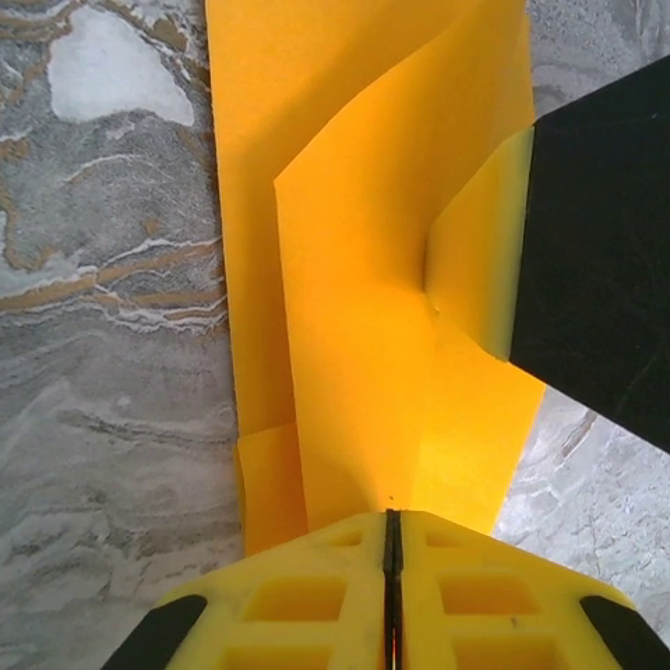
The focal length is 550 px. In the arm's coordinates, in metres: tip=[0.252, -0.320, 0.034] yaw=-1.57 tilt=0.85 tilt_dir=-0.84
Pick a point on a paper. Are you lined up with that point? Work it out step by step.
Paper: pixel (365, 279)
Where the gripper would land if lowered vertically: (337, 522)
Error right in the image ≈ 0.005 m
Error up in the image ≈ 0.048 m
Image right, in the arm's axes = (cos(yaw), sin(yaw)) = (cos(-1.57), sin(-1.57)) = (0.001, -1.000)
Image up, in the arm's axes = (-sin(yaw), cos(yaw)) = (1.000, 0.001)
Move = error right × image right + error up × image up = 0.005 × (0.001, -1.000) + 0.048 × (1.000, 0.001) = (0.048, -0.005) m
New position = tip + move = (0.252, -0.320) + (0.048, -0.005) = (0.300, -0.325) m
Distance to move = √(0.048² + (-0.005)²) = 0.048 m
Lined up (within 0.02 m)? 0.048 ≥ 0.02, so no
